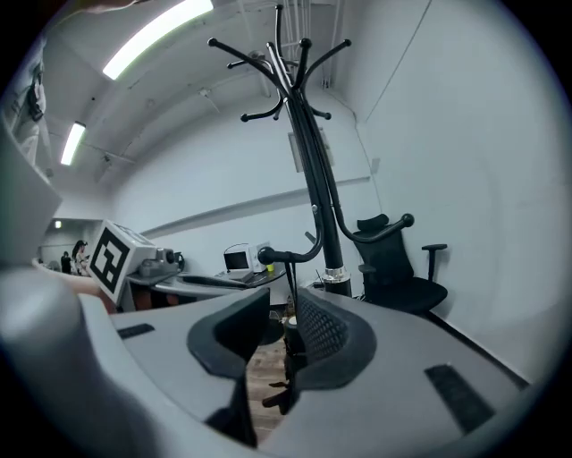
I need the actual distance from the point at column 165, row 169 to the point at column 205, row 117, not the on-screen one.
Answer: around 1.05m
Checking: how far is the point at column 193, row 190 from my camera right now?
Answer: around 1.61m
Estimate depth: the point at column 253, row 253.
Answer: around 1.14m
Please estimate how far the point at column 347, row 200 lies from the point at column 193, row 190.
Answer: around 1.97m
depth from camera for the point at column 205, row 117
Answer: around 1.63m
Is it the point at column 307, row 257 or the point at column 165, row 169 that's closer to the camera?
Answer: the point at column 307, row 257
